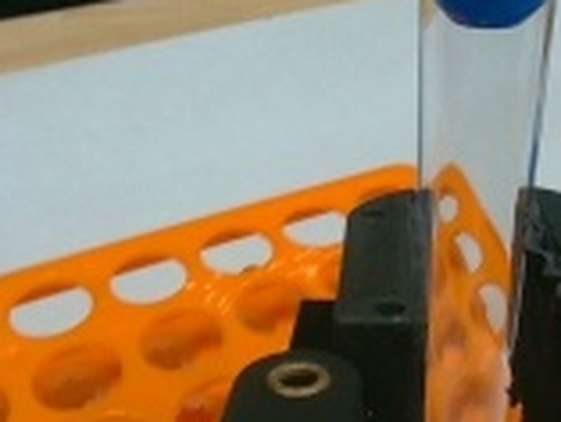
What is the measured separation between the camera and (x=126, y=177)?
1.000ft

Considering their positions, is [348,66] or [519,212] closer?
[519,212]

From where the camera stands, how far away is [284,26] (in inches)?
16.05

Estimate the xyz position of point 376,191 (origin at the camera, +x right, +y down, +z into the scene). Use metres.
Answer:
(0.028, -0.006, 0.219)

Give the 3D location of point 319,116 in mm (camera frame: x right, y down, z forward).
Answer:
(18, -41, 340)

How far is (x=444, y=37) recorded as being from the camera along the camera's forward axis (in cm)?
6.7

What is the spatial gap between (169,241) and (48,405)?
5.2cm

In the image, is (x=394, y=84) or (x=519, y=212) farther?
(x=394, y=84)

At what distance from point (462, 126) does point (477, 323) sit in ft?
0.075

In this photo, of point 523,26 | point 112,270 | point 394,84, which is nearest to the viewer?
point 523,26

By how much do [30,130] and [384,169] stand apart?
0.553 feet

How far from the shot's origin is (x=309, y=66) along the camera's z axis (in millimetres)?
374

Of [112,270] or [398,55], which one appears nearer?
[112,270]

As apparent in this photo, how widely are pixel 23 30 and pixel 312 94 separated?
183 millimetres

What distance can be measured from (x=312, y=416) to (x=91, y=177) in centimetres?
25.0

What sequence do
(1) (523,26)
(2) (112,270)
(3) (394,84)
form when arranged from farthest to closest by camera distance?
(3) (394,84)
(2) (112,270)
(1) (523,26)

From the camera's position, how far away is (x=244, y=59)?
0.380 metres

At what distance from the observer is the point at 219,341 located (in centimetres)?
17.6

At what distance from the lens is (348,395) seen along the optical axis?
7.0cm

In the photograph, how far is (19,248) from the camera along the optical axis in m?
0.274

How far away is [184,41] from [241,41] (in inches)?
1.08

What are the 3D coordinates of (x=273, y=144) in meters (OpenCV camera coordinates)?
(-0.002, -0.027, 0.322)

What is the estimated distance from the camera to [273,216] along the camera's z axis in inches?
8.21
